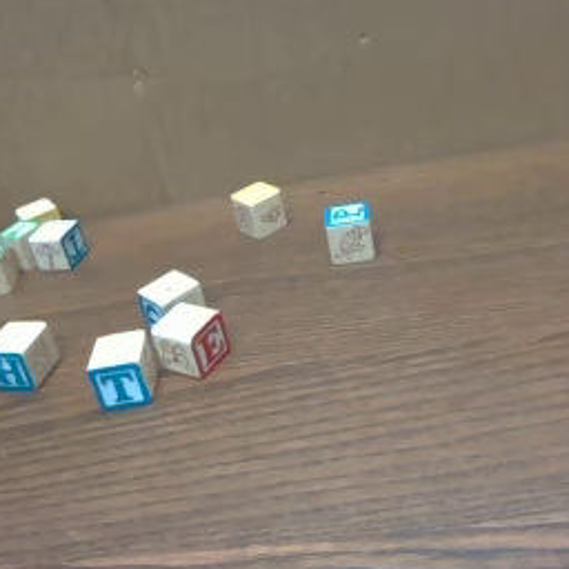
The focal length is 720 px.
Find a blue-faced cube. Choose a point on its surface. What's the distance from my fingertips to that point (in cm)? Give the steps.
Where the fingertips would meet: pixel (267, 480), depth ~ 9.5 cm
Blue-faced cube: pixel (121, 363), depth ~ 39.4 cm
Ahead = object depth - fingertip depth = 39.4 - 9.5 = 29.9 cm
Right of the fingertips ~ -8.1 cm
Down from the fingertips ~ 4.6 cm
Distance = sqrt(ahead**2 + right**2 + down**2) = sqrt(29.9**2 + (-8.1)**2 + 4.6**2) = 31.3 cm
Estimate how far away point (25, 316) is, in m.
0.53
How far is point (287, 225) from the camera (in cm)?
56.6
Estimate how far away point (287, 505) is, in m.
0.32
